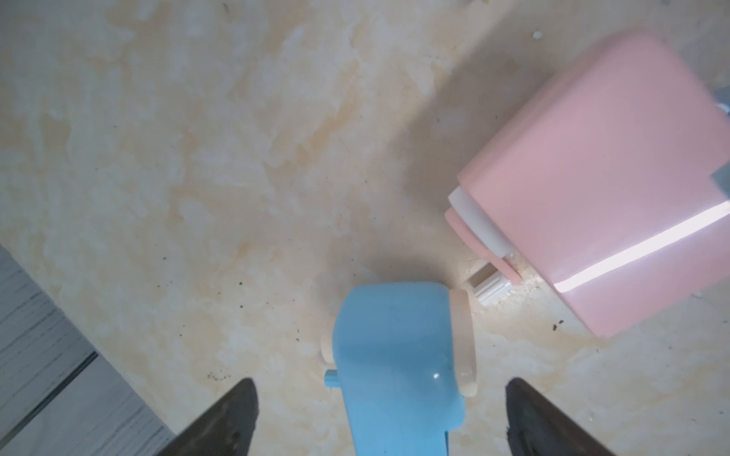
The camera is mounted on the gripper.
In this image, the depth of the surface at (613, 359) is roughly 14.2 centimeters.
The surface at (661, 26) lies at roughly 10.1 centimeters from the camera.
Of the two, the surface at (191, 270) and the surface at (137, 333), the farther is the surface at (137, 333).
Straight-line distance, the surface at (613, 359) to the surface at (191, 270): 27.7 centimeters.
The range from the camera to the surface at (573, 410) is 15.6 centimeters.
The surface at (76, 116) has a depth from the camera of 17.2 centimeters.
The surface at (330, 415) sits 20.2 centimeters from the camera.
